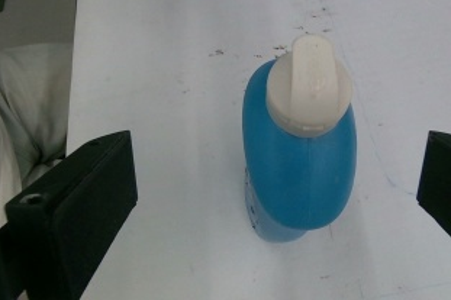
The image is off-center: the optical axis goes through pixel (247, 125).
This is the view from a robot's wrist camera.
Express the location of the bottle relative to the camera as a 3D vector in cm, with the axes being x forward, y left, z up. [11.6, -1.9, 0.2]
